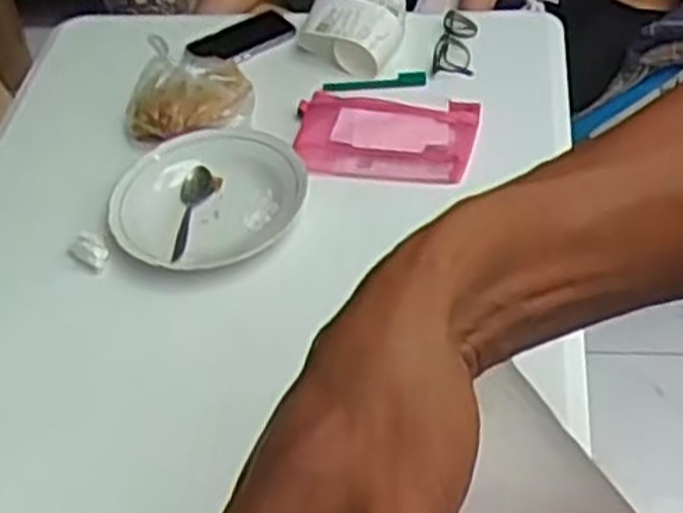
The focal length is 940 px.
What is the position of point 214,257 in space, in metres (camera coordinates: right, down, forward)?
(-0.141, 0.001, 1.066)

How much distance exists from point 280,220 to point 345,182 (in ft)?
0.33

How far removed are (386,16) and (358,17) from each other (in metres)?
0.04

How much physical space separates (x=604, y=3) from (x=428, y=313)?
133.1cm

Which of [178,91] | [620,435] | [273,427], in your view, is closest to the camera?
[273,427]

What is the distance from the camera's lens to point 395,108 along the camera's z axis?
1.19 m

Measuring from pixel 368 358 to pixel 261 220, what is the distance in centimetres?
82.1

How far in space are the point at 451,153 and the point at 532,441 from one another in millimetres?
788

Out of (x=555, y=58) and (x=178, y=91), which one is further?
(x=555, y=58)

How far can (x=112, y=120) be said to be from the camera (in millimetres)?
1208

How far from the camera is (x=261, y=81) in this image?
51.97 inches

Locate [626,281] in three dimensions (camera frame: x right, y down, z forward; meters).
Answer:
(0.109, 0.010, 0.354)

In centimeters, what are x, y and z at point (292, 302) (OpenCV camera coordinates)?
(-5.4, 5.1, 105.7)

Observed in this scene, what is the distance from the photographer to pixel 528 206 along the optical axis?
1.091 ft

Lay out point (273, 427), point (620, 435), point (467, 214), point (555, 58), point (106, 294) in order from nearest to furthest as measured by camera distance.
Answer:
1. point (273, 427)
2. point (467, 214)
3. point (106, 294)
4. point (555, 58)
5. point (620, 435)

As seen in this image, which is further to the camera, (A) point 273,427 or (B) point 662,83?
(B) point 662,83

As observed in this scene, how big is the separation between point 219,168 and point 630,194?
85.0cm

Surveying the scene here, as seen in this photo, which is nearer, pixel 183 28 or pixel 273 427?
pixel 273 427

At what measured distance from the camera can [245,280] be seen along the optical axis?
3.486ft

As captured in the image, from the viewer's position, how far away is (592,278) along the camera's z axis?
0.34m

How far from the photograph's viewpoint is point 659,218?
348mm

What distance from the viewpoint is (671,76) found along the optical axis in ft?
4.73

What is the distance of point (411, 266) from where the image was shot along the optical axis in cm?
30.6
